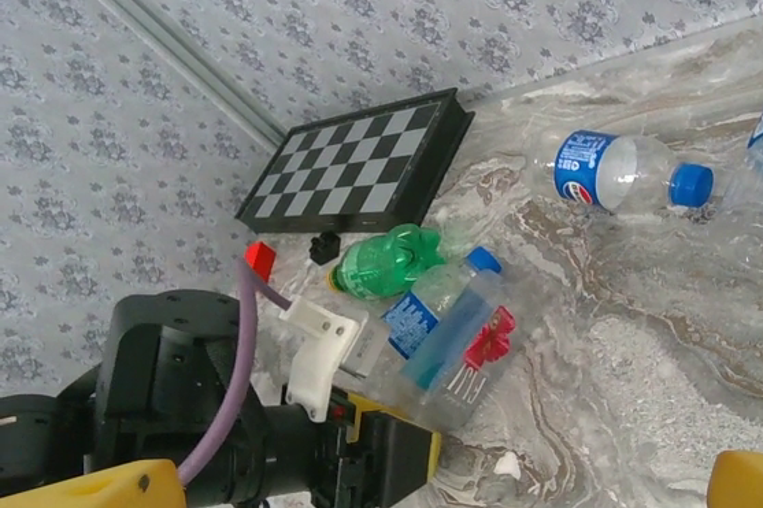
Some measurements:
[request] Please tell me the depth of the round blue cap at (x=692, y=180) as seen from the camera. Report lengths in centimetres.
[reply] 37.3 cm
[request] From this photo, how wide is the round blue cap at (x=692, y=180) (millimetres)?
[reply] 30 mm
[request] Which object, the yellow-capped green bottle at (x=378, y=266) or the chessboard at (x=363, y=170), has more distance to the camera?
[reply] the chessboard
